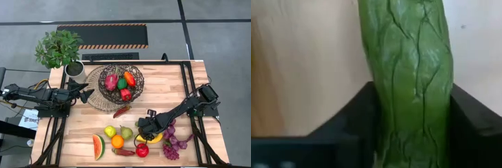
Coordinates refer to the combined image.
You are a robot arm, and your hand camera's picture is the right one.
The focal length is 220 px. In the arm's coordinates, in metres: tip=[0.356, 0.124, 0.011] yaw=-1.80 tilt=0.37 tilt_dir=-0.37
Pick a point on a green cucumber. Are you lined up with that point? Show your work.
Green cucumber: pixel (407, 32)
Going straight down, the gripper lands at: (401, 91)
Offset right in the picture: about -0.002 m
Offset up in the picture: about 0.026 m
Picture right, in the arm's axes = (cos(yaw), sin(yaw)) = (cos(-1.80), sin(-1.80)) = (-0.227, -0.974)
Picture up, in the arm's axes = (-sin(yaw), cos(yaw)) = (0.974, -0.227)
Move = offset right * picture right + offset up * picture up = -0.002 * (-0.227, -0.974) + 0.026 * (0.974, -0.227) = (0.026, -0.004) m
Target = tip + move = (0.356, 0.124) + (0.026, -0.004) = (0.382, 0.120) m
Length of the move = sqrt(0.026^2 + (-0.004)^2) = 0.026 m
Lined up (within 0.02 m)? 0.026 >= 0.02, so no
